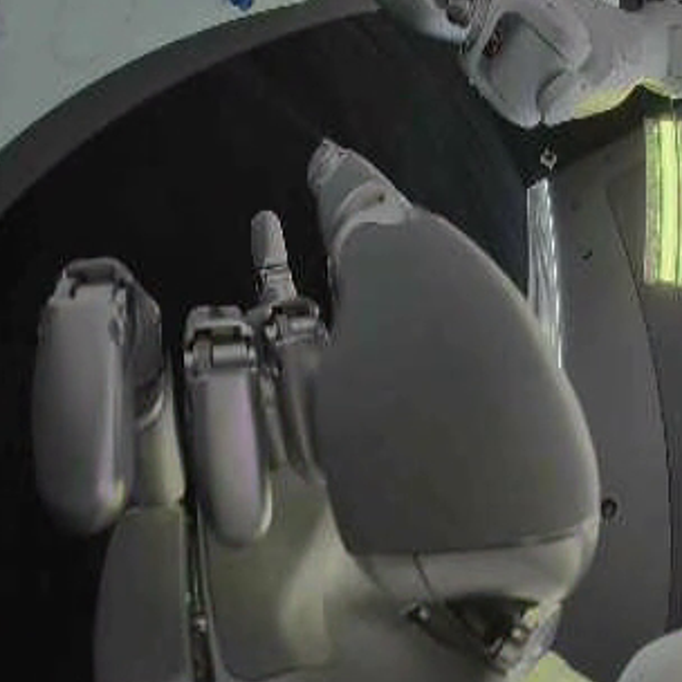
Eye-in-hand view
How far is the point at (144,63) from me, looking through this camera? Roughly is fine.
Around 21 centimetres.
Tell me how far into the scene the point at (579,254) sits, measured from the camera. Roughly is fine.
Around 161 centimetres.
Distance of the point at (113,43) from the lens? Roughly is fine.
Around 14 centimetres.
Estimate how far from the lens the point at (151,39) is. Roughly is fine.
Around 16 centimetres.
Guess how far the point at (162,3) is from the lens. Roughly is fine.
Around 14 centimetres.
What's the camera depth reading for the point at (252,21)? Roughly is fine.
Around 29 centimetres.
What's the z-distance of the point at (115,14) from the camera? Roughly is fine.
Around 12 centimetres.
What's the straight distance from the point at (252,21) over to the point at (579,254)? Roughly is fine.
Around 218 centimetres.
